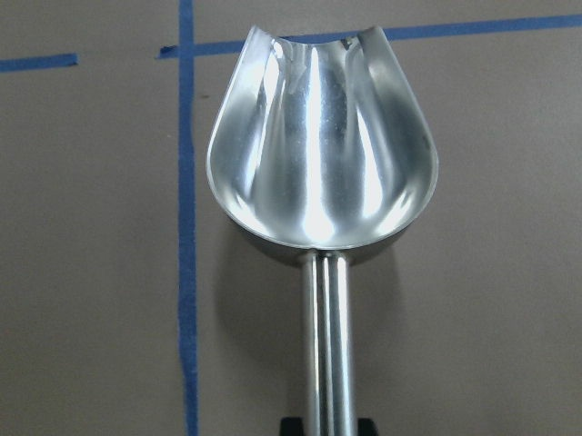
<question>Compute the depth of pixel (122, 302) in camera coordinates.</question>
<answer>About 0.23 m.</answer>
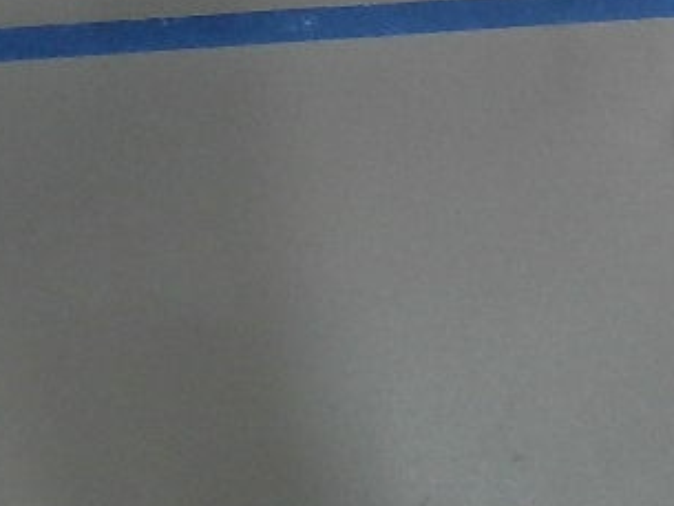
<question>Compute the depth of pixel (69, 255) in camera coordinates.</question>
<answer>About 0.32 m.</answer>
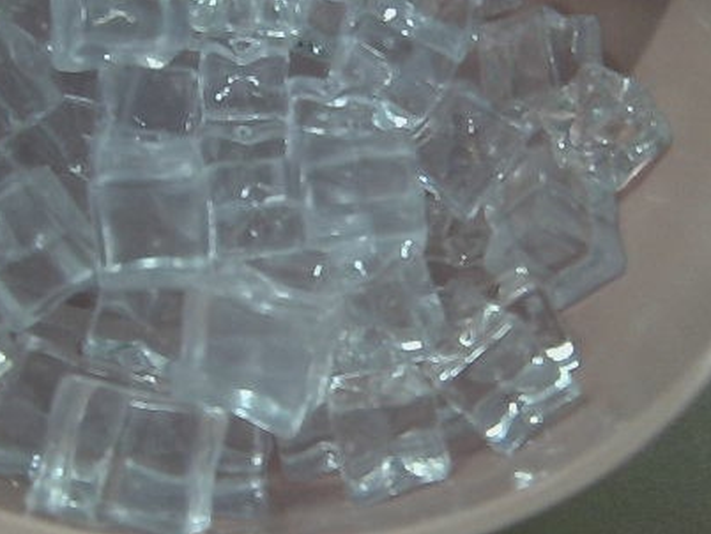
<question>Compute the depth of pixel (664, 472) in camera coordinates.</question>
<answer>About 0.22 m.</answer>
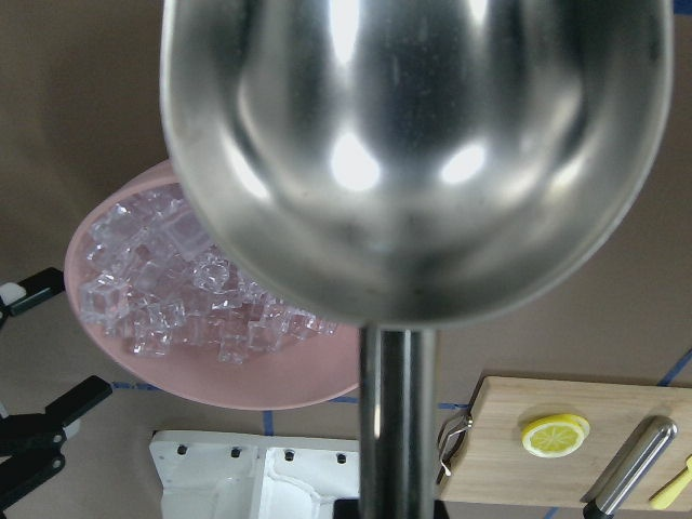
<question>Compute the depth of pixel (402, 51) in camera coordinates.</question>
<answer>About 0.13 m.</answer>
